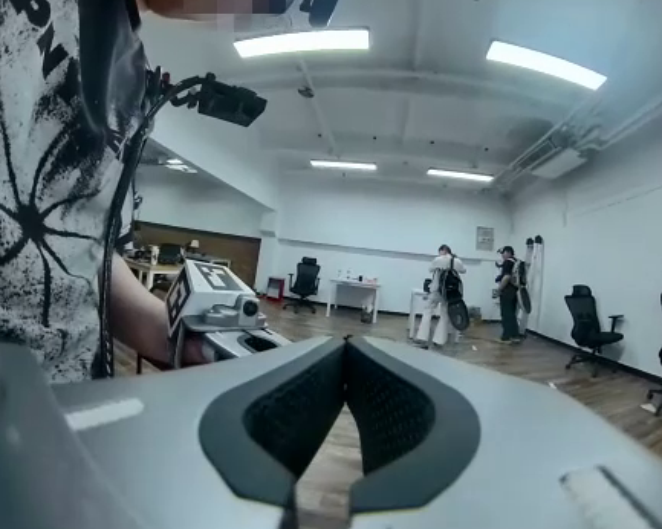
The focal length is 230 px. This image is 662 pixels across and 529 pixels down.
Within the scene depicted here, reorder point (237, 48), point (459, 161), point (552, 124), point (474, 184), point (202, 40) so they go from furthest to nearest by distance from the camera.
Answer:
1. point (474, 184)
2. point (459, 161)
3. point (552, 124)
4. point (202, 40)
5. point (237, 48)

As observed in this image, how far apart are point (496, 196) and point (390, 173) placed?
283.0cm

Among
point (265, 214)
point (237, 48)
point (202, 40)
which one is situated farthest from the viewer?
point (265, 214)

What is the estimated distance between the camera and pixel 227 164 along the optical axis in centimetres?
358.1

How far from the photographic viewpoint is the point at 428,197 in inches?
200.16

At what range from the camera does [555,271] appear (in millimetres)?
3093

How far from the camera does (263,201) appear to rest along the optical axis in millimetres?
5028

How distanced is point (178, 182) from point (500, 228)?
29.484 feet

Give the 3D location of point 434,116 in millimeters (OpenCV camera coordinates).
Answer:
(1661, -2332, 2971)

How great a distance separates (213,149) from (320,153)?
84.44 inches

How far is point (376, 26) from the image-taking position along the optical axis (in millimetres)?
1715

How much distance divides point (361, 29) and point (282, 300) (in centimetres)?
540.4

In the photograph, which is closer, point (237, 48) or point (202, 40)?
point (237, 48)

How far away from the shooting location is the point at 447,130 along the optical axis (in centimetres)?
324.6

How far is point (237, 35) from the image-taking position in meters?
1.913

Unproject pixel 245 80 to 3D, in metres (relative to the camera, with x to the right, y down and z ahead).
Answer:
(-1.323, -2.630, 2.618)

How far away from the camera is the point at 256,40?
54.44 inches

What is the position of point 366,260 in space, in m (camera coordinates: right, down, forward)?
(0.835, -0.083, 5.434)

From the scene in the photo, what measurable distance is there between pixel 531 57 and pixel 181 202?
7.677 metres

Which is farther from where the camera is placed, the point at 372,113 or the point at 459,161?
the point at 459,161

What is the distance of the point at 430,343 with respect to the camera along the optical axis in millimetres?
3478

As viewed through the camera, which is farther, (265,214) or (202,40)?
(265,214)

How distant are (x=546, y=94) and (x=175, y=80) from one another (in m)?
4.982
